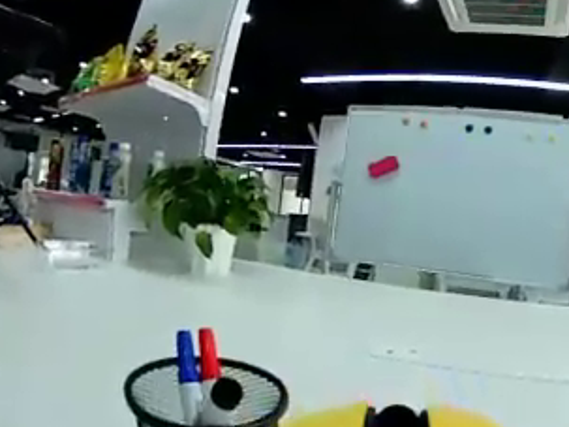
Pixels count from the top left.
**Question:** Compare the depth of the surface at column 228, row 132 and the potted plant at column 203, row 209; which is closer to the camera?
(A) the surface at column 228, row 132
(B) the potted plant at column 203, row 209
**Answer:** B

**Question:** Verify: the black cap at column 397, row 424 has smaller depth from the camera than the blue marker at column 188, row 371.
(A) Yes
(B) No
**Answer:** A

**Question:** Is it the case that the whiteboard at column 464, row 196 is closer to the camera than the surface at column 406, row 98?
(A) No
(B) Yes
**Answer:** B

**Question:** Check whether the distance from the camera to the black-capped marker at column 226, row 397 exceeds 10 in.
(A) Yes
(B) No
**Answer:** B

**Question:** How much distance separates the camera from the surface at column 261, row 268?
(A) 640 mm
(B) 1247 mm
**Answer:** B

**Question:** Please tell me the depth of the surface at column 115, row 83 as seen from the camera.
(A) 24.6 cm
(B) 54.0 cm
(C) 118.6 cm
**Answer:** C

